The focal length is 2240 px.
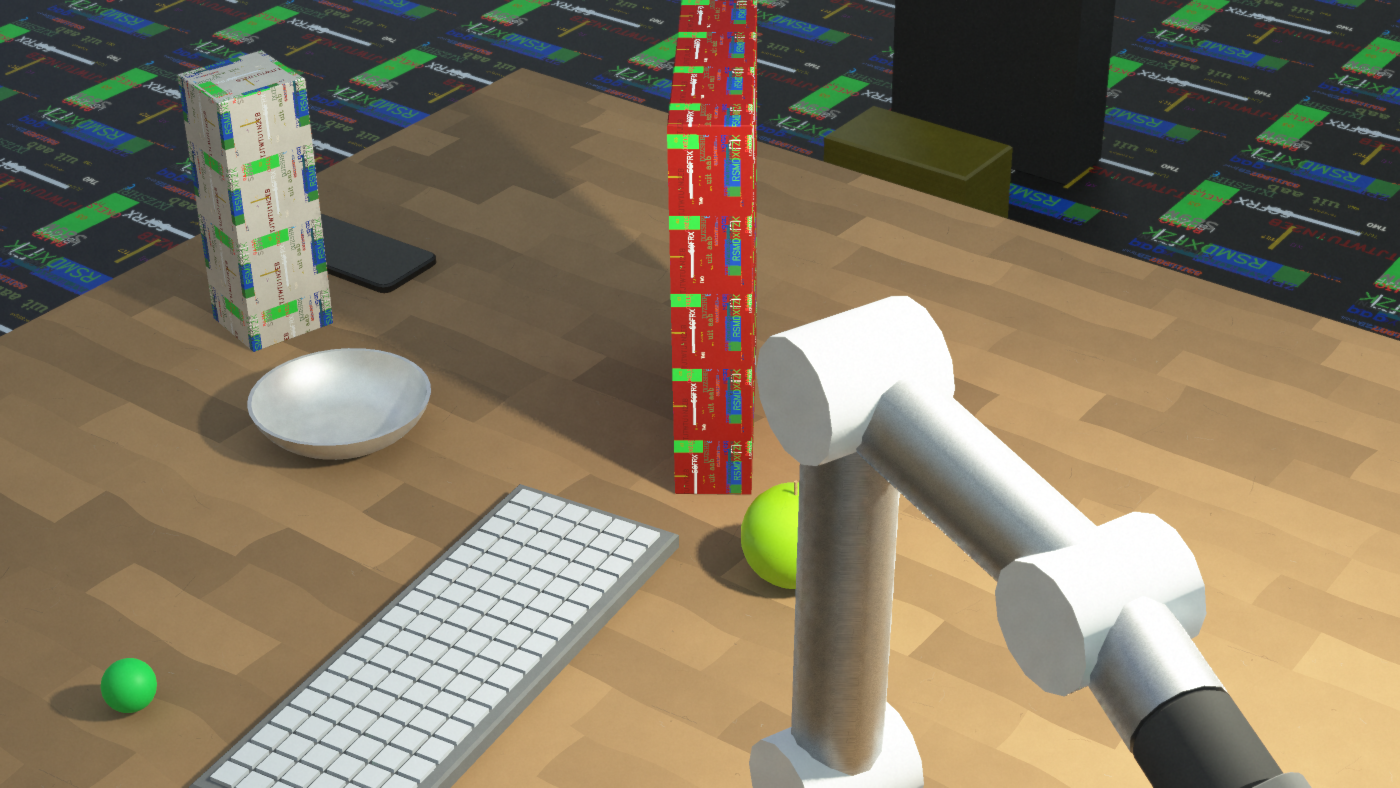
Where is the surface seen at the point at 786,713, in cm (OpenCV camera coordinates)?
(5.4, 19.9, 139.1)

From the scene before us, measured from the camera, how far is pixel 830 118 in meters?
3.969

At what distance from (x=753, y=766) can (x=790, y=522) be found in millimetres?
310

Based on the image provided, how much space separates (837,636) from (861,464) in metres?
0.102

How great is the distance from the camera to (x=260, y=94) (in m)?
1.670

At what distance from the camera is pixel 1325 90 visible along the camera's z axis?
4.043 m

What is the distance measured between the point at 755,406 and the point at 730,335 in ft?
0.582

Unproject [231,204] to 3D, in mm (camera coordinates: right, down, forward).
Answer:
(-356, -144, 1698)

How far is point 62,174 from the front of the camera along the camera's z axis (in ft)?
12.526

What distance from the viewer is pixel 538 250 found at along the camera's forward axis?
1903mm

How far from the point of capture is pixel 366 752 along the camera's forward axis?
1.339 metres

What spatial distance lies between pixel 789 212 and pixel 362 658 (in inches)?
27.38

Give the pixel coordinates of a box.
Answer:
(257, 198)

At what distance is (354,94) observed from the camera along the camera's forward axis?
4.079 metres

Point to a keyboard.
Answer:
[453,652]

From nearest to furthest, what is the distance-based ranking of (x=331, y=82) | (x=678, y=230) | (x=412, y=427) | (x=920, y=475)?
1. (x=920, y=475)
2. (x=678, y=230)
3. (x=412, y=427)
4. (x=331, y=82)

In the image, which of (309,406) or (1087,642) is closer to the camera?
(1087,642)

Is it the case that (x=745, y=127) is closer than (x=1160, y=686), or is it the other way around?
(x=1160, y=686)

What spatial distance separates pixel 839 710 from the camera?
1.111 m
